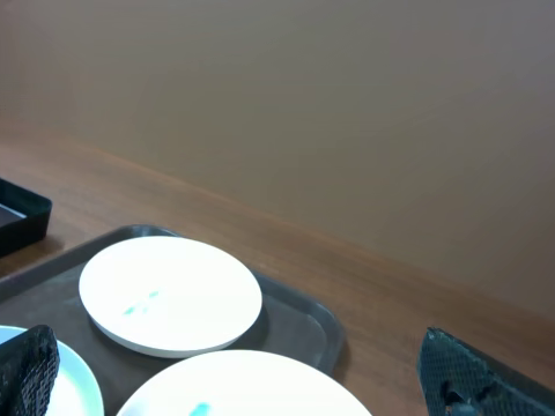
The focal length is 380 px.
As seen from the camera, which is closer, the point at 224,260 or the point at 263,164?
the point at 224,260

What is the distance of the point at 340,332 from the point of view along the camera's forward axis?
0.40 m

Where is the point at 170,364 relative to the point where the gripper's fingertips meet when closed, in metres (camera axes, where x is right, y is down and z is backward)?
(-0.081, 0.100, -0.218)

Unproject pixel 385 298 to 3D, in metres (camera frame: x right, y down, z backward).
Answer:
(0.139, 0.118, -0.504)

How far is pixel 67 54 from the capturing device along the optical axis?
0.71m

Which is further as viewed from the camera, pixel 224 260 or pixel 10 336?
pixel 224 260

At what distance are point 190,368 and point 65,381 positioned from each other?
93 mm

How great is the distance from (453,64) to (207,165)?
412mm

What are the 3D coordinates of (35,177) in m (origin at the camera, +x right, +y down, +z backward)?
(-0.389, -0.049, -0.562)

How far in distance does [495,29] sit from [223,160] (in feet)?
1.41

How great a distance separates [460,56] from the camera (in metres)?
0.51

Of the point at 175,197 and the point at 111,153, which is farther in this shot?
the point at 111,153

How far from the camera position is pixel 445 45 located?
0.51m

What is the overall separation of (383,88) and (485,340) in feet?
1.16

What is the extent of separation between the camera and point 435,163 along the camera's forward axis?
0.56 metres

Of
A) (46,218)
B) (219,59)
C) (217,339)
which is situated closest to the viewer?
(217,339)

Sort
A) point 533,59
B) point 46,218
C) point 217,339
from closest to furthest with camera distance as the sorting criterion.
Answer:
1. point 217,339
2. point 46,218
3. point 533,59

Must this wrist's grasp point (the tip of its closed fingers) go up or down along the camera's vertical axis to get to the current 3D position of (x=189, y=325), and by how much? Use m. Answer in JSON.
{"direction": "down", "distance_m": 0.079}

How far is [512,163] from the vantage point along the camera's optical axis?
0.53 m

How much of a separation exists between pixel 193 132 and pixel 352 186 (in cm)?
29.5

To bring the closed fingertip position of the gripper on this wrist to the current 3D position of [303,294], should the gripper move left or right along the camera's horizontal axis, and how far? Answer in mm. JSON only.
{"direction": "right", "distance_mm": 39}

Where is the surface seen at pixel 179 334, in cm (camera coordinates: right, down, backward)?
(-9.1, 11.7, -34.0)

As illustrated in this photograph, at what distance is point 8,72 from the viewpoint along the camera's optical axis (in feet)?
2.53

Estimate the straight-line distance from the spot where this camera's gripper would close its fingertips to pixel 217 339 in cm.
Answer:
26.6

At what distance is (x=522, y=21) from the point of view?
483mm

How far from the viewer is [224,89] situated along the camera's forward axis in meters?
0.63

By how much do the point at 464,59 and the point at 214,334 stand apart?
1.522 feet
